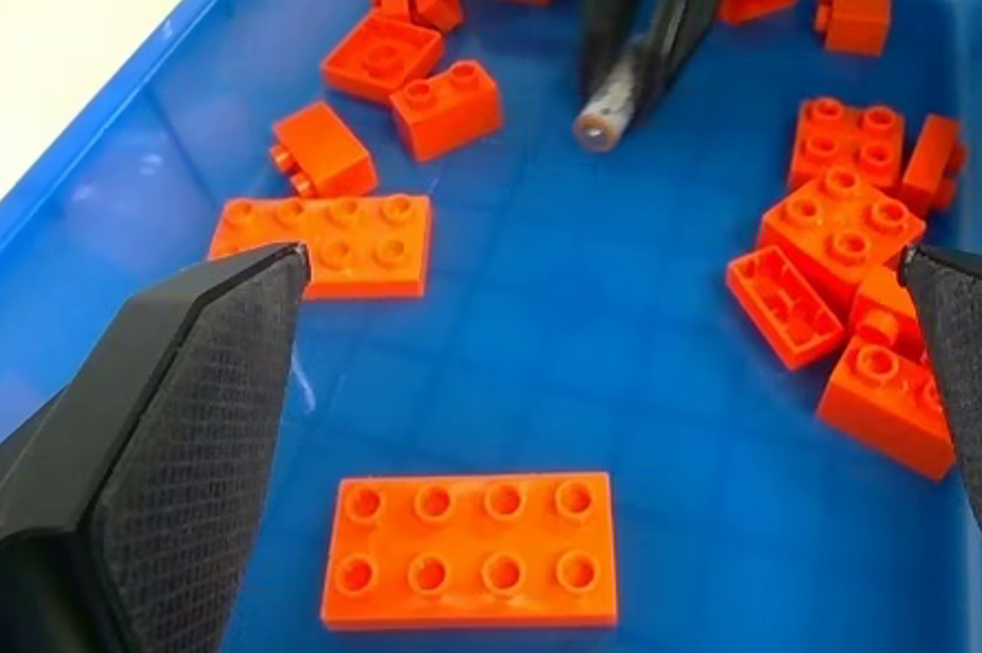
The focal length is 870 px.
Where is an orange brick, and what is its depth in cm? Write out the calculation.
Position in the image: (486, 550)
Opposite edges: (328, 552), (611, 549)
Span in the image = √((611 − 328)² + (552 − 549)²) = 283 px
Actual span ≈ 6.0 cm
Depth = focal length × actual span ÷ span in the image = 870 × 6.0 ÷ 283 = 18.4 cm
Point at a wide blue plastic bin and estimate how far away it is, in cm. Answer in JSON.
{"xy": [808, 585], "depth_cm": 18.4}
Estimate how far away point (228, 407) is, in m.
0.08
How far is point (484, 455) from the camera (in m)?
0.21
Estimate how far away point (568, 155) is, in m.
0.27
